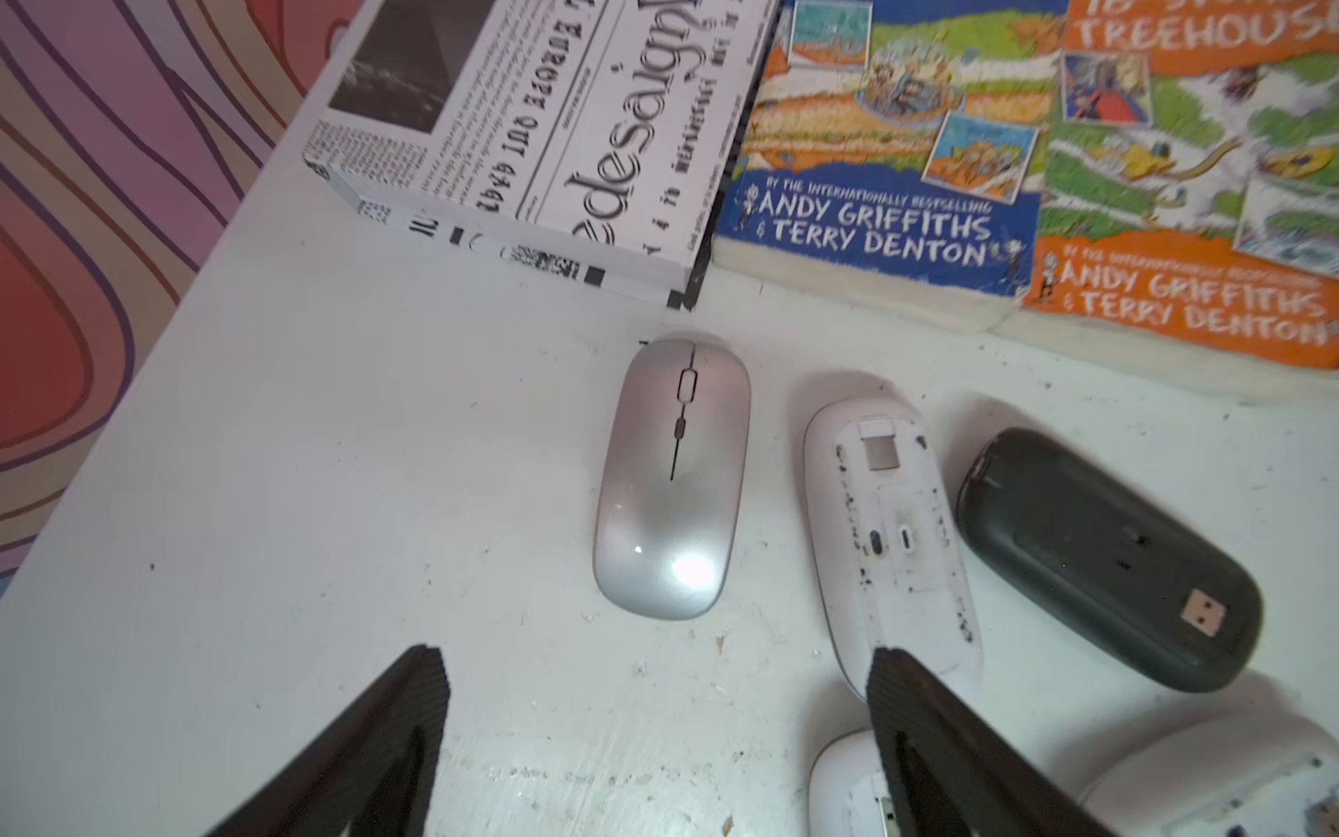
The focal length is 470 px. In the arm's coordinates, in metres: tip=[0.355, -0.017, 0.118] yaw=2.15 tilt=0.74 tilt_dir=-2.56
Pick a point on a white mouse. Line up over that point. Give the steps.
White mouse: pixel (884, 536)
Going straight down, the gripper lands at: (672, 614)
Gap right in the image ≈ 0.083 m
Gap up in the image ≈ 0.027 m
Image right, in the arm's axes = (cos(yaw), sin(yaw)) = (cos(2.15), sin(2.15)) = (-0.547, 0.837)
Image up, in the arm's axes = (-sin(yaw), cos(yaw)) = (-0.837, -0.547)
Move = gap right × image right + gap up × image up = 0.083 × (-0.547, 0.837) + 0.027 × (-0.837, -0.547) = (-0.068, 0.055) m
Goal = tip + move = (0.355, -0.017) + (-0.068, 0.055) = (0.287, 0.038) m
Distance to move = √((-0.068)² + 0.055²) = 0.087 m
Lined up before the move (within 0.02 m)? 0.087 ≥ 0.02, so no
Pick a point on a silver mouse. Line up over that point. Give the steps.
Silver mouse: pixel (674, 479)
Going straight down, the gripper lands at: (672, 614)
Gap right in the image ≈ 0.001 m
Gap up in the image ≈ 0.049 m
Image right, in the arm's axes = (cos(yaw), sin(yaw)) = (cos(2.15), sin(2.15)) = (-0.547, 0.837)
Image up, in the arm's axes = (-sin(yaw), cos(yaw)) = (-0.837, -0.547)
Move = gap right × image right + gap up × image up = 0.001 × (-0.547, 0.837) + 0.049 × (-0.837, -0.547) = (-0.042, -0.026) m
Goal = tip + move = (0.355, -0.017) + (-0.042, -0.026) = (0.313, -0.043) m
Distance to move = √((-0.042)² + (-0.026)²) = 0.049 m
Lined up before the move (within 0.02 m)? 0.049 ≥ 0.02, so no
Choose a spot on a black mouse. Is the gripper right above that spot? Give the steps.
Black mouse: pixel (1100, 559)
Going straight down, the gripper lands at: (672, 614)
Gap right in the image ≈ 0.163 m
Gap up in the image ≈ 0.019 m
Image right, in the arm's axes = (cos(yaw), sin(yaw)) = (cos(2.15), sin(2.15)) = (-0.547, 0.837)
Image up, in the arm's axes = (-sin(yaw), cos(yaw)) = (-0.837, -0.547)
Move = gap right × image right + gap up × image up = 0.163 × (-0.547, 0.837) + 0.019 × (-0.837, -0.547) = (-0.105, 0.126) m
Goal = tip + move = (0.355, -0.017) + (-0.105, 0.126) = (0.250, 0.109) m
Distance to move = √((-0.105)² + 0.126²) = 0.164 m
Lined up (within 0.02 m)? 0.164 ≥ 0.02, so no
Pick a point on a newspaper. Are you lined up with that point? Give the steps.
Newspaper: pixel (551, 130)
Going straight down, the gripper lands at: (672, 614)
Gap right in the image ≈ -0.051 m
Gap up in the image ≈ 0.190 m
Image right, in the arm's axes = (cos(yaw), sin(yaw)) = (cos(2.15), sin(2.15)) = (-0.547, 0.837)
Image up, in the arm's axes = (-sin(yaw), cos(yaw)) = (-0.837, -0.547)
Move = gap right × image right + gap up × image up = -0.051 × (-0.547, 0.837) + 0.190 × (-0.837, -0.547) = (-0.131, -0.147) m
Goal = tip + move = (0.355, -0.017) + (-0.131, -0.147) = (0.224, -0.164) m
Distance to move = √((-0.131)² + (-0.147)²) = 0.197 m
Lined up (within 0.02 m)? 0.197 ≥ 0.02, so no
